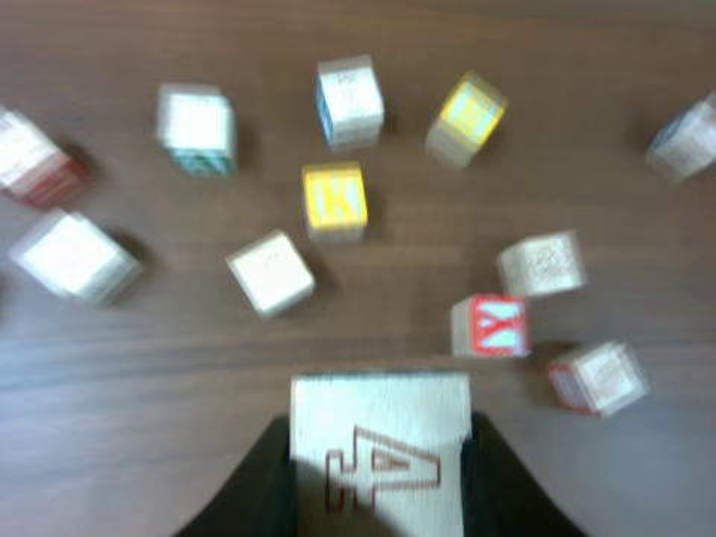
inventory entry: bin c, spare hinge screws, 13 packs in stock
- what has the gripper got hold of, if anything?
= a pale block with an outlined character
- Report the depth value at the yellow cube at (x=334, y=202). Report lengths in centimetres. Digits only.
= 25.7
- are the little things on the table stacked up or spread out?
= they're spread out across the table.
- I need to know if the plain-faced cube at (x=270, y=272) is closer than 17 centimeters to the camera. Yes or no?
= No.
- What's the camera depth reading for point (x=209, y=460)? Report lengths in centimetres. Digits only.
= 24.9
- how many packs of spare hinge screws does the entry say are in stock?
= the entry says there are 13 packs in stock.
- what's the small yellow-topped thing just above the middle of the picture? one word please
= cube
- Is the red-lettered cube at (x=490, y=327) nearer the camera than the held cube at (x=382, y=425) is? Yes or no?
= No.
